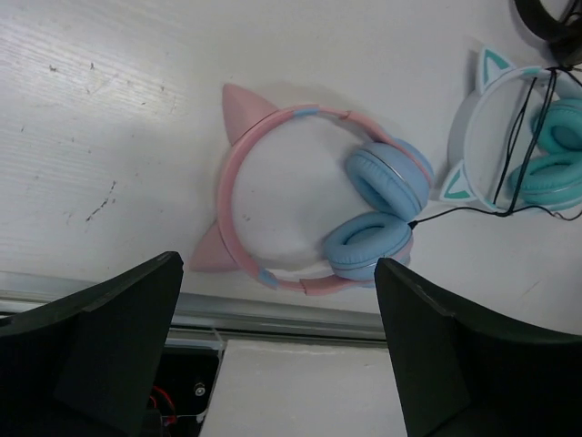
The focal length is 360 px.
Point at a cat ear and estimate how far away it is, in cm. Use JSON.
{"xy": [245, 108], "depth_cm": 31.0}
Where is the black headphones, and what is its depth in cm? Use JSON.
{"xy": [562, 34], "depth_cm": 39.3}
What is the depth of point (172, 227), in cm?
31.9
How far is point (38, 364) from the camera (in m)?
0.07
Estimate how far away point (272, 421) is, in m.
0.41
